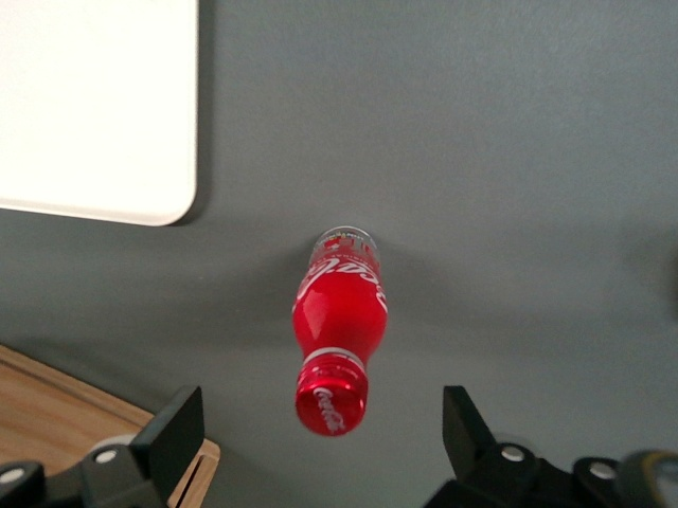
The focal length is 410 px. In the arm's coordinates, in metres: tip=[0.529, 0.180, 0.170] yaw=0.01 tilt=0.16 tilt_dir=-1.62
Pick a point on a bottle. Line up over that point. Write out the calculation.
Bottle: at (340, 311)
Spot straight below the gripper: (318, 394)
Gap right in the picture ≈ 0.008 m
Gap up in the picture ≈ 0.015 m
Picture right, in the arm's axes = (cos(yaw), sin(yaw)) = (cos(0.01), sin(0.01)) = (1.000, 0.010)
Picture up, in the arm's axes = (-sin(yaw), cos(yaw)) = (-0.010, 1.000)
Move = gap right × picture right + gap up × picture up = 0.008 × (1.000, 0.010) + 0.015 × (-0.010, 1.000) = (0.008, 0.015) m
New position = tip + move = (0.529, 0.180) + (0.008, 0.015) = (0.537, 0.195) m
Distance to move = √(0.008² + 0.015²) = 0.017 m
Already lined up (within 0.02 m)? 0.017 < 0.02, so yes
